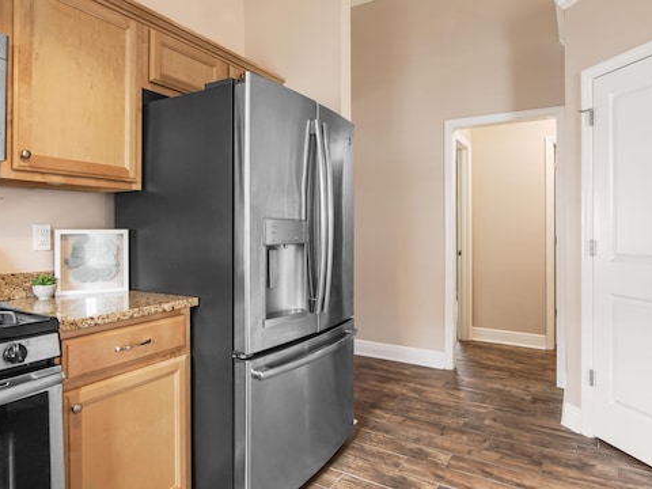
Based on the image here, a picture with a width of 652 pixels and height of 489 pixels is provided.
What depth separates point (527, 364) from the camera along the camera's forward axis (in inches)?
150

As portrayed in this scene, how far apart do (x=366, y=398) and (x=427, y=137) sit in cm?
234

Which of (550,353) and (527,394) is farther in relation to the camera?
(550,353)

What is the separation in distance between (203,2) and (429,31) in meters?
2.16

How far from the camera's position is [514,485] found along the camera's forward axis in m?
2.00

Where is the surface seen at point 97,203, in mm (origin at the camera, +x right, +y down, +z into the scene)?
(-1125, -204, 2105)

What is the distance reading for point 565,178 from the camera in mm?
2610

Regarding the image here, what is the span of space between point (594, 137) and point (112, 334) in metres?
2.68

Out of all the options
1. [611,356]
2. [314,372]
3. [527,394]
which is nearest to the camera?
[314,372]

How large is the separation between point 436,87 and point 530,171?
1.48 metres

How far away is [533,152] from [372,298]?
234 cm

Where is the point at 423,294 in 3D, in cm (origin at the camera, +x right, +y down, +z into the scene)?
(91, 46, 386)

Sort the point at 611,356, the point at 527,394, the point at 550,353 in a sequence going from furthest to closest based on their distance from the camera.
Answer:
the point at 550,353 → the point at 527,394 → the point at 611,356

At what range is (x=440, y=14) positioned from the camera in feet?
12.4

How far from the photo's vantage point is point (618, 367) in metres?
2.30

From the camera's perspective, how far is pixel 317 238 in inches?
77.2

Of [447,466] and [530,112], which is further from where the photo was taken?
[530,112]

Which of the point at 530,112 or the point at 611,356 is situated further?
the point at 530,112

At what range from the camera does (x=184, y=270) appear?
179 centimetres

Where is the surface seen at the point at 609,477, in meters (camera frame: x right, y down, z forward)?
(1.44, 1.18, 2.06)

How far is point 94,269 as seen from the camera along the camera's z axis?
6.50 ft

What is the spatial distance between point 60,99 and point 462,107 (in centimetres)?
308

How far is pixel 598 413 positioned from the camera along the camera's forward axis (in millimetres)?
2412
